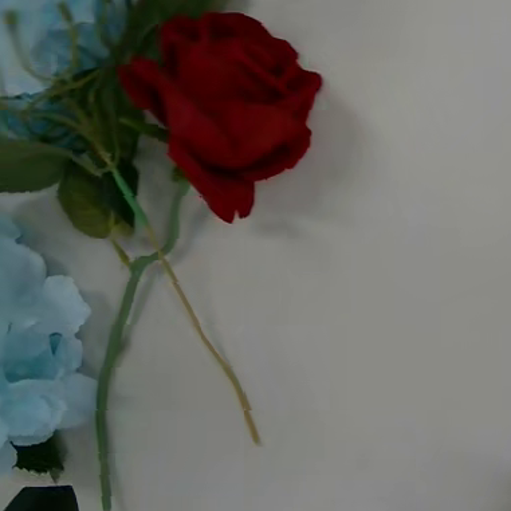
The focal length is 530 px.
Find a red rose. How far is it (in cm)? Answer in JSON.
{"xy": [228, 102], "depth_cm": 21.7}
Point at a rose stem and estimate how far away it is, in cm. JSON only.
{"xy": [120, 180], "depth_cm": 26.8}
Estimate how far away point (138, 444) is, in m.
0.329
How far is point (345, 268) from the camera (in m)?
0.279
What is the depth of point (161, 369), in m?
0.318
